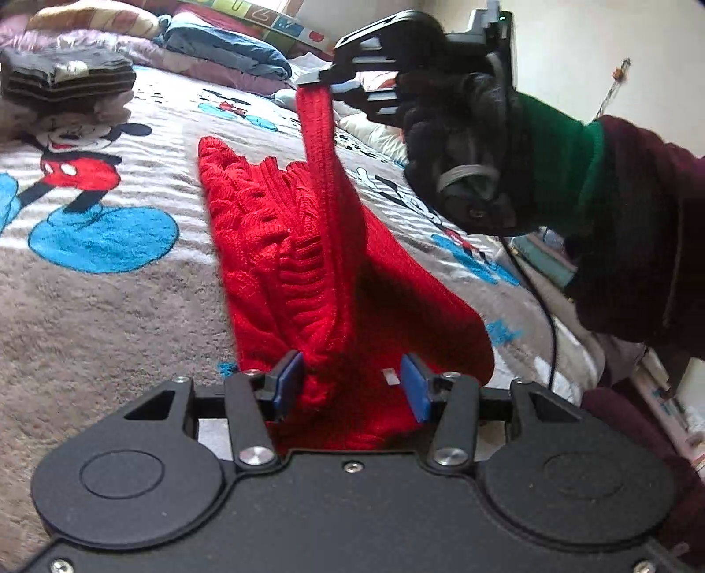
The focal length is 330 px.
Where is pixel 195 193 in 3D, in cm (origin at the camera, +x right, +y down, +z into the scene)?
(-14.3, -8.2, 26.5)

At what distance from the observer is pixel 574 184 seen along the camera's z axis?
0.453 feet

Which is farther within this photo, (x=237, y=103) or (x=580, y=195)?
(x=237, y=103)

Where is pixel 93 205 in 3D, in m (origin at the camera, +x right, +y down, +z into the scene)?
(-0.191, -0.057, 0.179)

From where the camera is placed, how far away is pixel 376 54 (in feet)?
0.669

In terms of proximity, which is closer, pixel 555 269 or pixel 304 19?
pixel 555 269

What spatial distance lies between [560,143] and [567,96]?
1.412m

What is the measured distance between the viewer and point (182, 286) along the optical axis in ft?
0.580

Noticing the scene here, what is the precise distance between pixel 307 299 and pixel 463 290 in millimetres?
252

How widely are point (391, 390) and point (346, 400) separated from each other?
28 millimetres

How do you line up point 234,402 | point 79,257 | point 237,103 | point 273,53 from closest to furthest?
point 234,402 → point 79,257 → point 237,103 → point 273,53

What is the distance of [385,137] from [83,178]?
947 millimetres

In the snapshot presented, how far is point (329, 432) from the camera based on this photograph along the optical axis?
13.5 centimetres

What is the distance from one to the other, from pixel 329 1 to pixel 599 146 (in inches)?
74.48

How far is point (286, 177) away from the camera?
1.160ft

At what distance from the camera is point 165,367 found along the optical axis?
13.1cm

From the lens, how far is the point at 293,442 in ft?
0.412

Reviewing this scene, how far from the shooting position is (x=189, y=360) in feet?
0.469

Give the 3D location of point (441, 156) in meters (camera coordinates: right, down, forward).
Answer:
(0.049, -0.072, 0.172)

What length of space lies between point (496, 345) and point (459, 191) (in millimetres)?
214

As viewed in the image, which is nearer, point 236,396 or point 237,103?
point 236,396

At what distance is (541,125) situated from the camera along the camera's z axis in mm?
137

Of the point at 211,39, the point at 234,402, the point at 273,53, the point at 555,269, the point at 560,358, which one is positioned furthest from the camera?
the point at 273,53
